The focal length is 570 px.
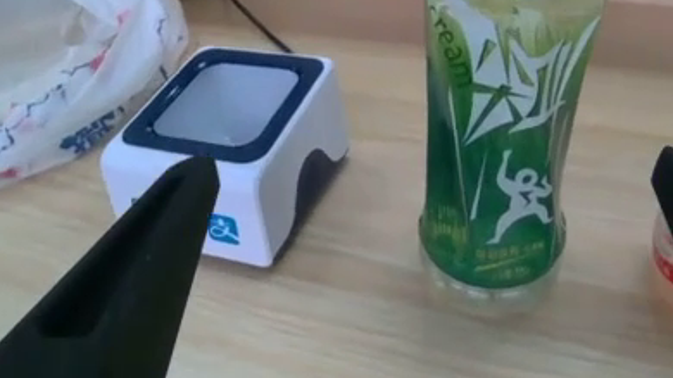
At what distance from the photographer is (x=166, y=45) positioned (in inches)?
18.55

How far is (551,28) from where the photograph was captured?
17.5cm

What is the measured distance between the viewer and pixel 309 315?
0.941ft

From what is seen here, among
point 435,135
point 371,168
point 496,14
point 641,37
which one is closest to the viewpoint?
point 496,14

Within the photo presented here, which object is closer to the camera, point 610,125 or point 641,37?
point 610,125

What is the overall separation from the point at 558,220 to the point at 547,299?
0.165 ft

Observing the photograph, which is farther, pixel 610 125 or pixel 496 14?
pixel 610 125

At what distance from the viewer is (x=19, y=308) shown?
0.320 m

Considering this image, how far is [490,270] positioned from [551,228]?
0.107 feet

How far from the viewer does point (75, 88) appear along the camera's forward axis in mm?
401

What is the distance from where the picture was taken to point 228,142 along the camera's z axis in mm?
299

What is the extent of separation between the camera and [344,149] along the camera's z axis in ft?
1.199

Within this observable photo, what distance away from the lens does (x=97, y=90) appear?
412 mm

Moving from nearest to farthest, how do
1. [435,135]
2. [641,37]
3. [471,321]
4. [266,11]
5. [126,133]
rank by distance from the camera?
[435,135], [471,321], [126,133], [641,37], [266,11]

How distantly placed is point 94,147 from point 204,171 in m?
0.342

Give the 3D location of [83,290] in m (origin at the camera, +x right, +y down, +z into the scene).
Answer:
(-0.038, 0.015, 0.089)

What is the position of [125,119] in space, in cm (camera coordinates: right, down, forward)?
(-15.7, -5.2, 44.4)

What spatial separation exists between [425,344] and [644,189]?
0.556ft

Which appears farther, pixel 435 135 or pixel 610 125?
pixel 610 125

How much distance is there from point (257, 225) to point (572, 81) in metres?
0.165

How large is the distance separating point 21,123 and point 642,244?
1.264 feet

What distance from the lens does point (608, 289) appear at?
0.882 feet

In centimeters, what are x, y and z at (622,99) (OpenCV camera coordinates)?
(20.8, -6.5, 38.9)
